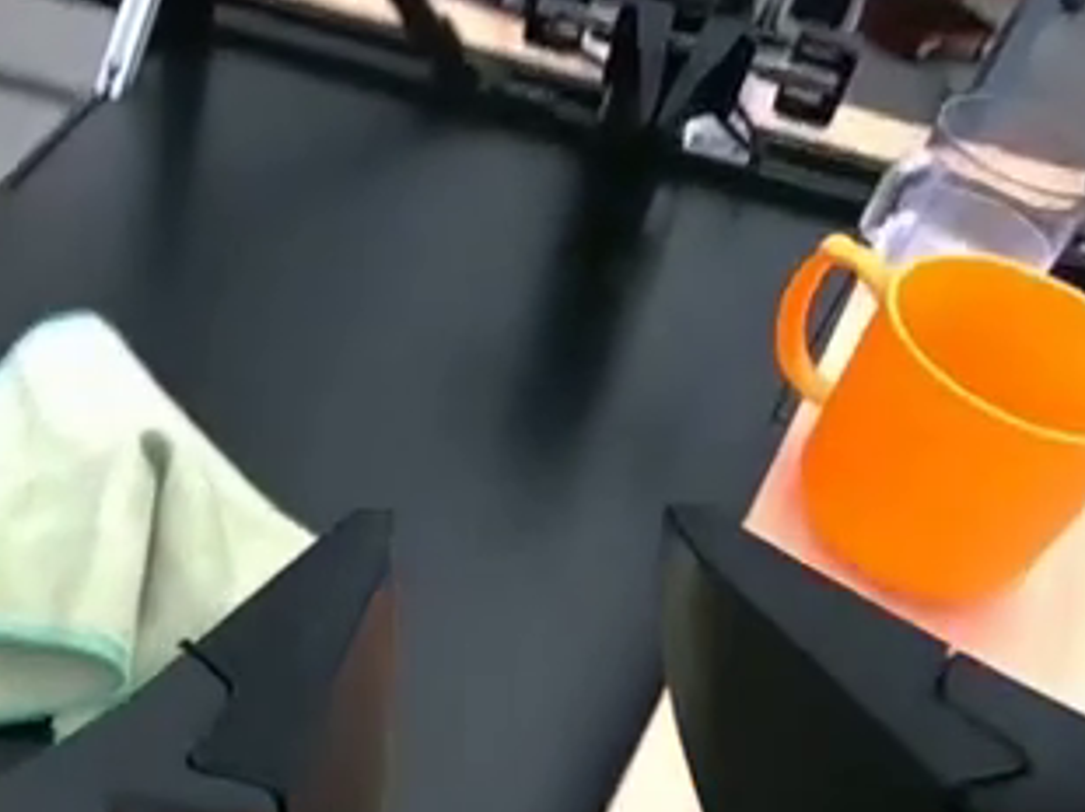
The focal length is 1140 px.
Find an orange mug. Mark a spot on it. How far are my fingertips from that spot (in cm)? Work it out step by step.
Where the fingertips would meet: at (523, 555), depth ≈ 10.9 cm
Orange mug: at (971, 467), depth ≈ 33.1 cm
Forward = object depth - fingertip depth = 33.1 - 10.9 = 22.2 cm
Right of the fingertips ≈ 15.3 cm
Down from the fingertips ≈ 1.2 cm
Distance = sqrt(forward^2 + right^2 + down^2) = sqrt(22.2^2 + 15.3^2 + 1.2^2) = 27.0 cm
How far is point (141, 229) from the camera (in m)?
0.676
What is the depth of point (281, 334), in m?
0.632
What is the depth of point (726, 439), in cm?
63.2
